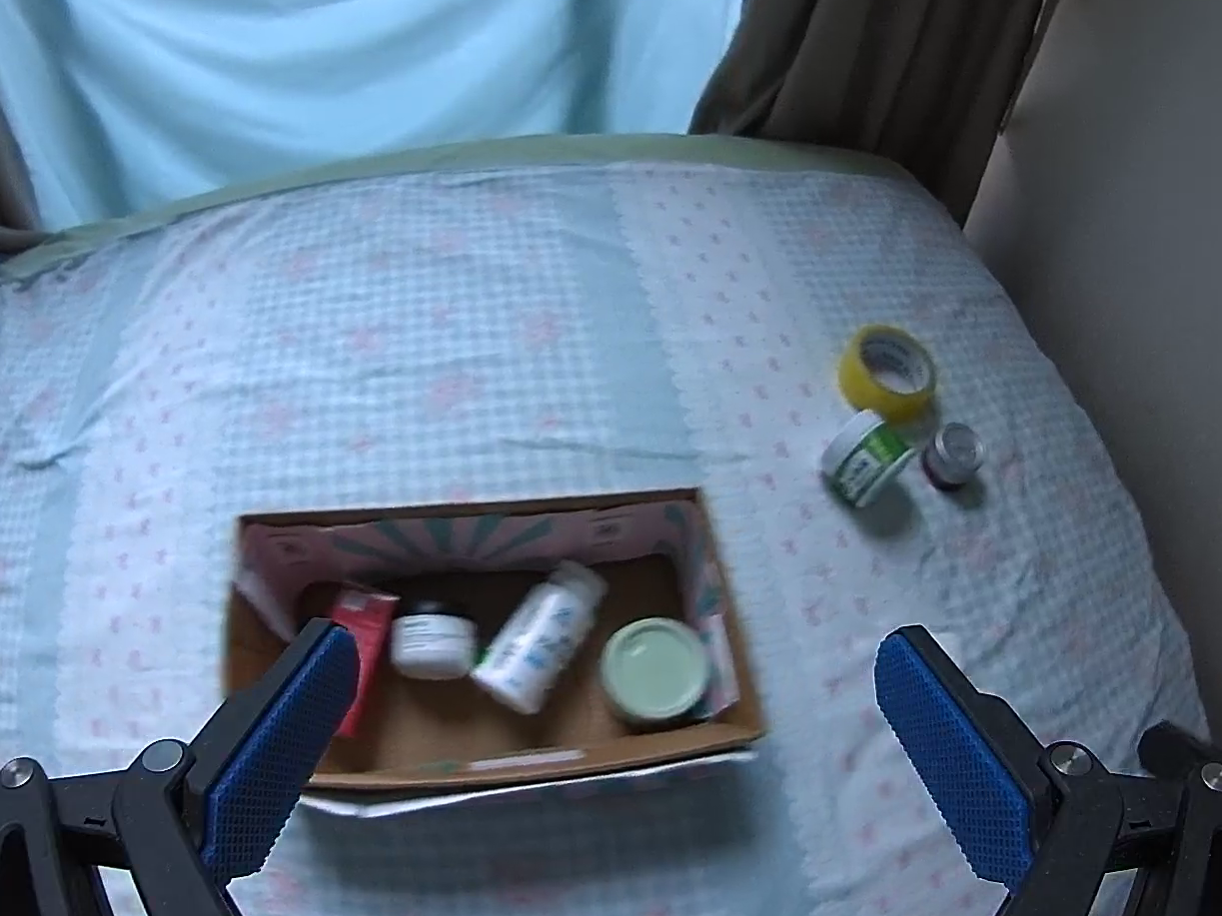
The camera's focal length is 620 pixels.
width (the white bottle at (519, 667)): 4.6 cm.
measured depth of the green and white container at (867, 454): 45.6 cm.
